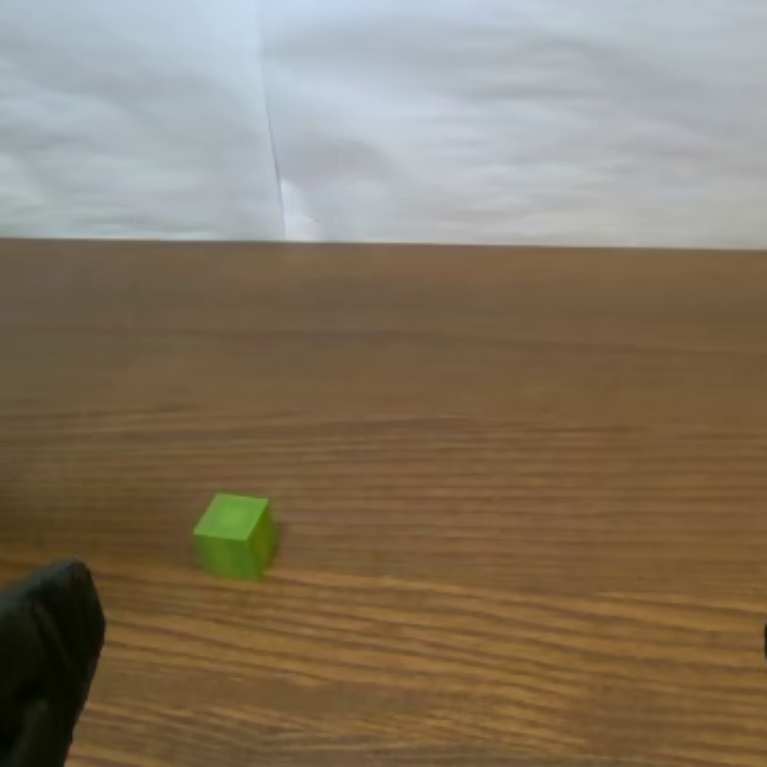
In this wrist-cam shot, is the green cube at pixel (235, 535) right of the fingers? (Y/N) N
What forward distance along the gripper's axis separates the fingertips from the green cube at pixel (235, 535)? about 17.0cm
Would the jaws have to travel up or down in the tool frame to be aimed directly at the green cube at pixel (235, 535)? down
